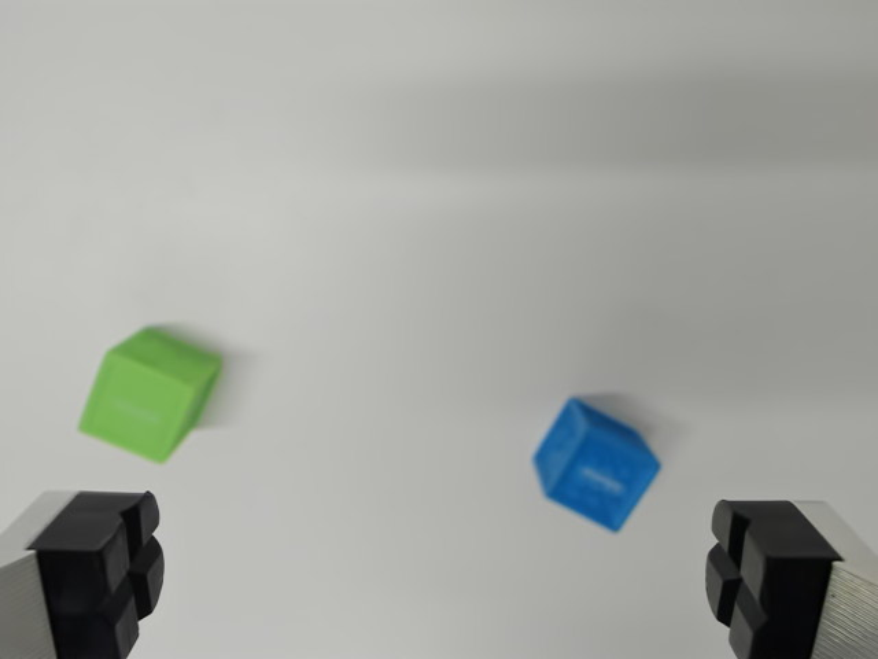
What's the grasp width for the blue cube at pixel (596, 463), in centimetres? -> Best guess: 7.5 centimetres.
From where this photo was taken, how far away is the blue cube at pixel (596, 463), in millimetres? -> I'd estimate 425 millimetres.
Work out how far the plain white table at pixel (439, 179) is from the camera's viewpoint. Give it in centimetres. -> 43.0 centimetres.
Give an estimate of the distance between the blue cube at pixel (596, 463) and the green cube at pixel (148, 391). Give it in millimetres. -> 267 millimetres or so.
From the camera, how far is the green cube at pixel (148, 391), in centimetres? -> About 40.2 centimetres from the camera.
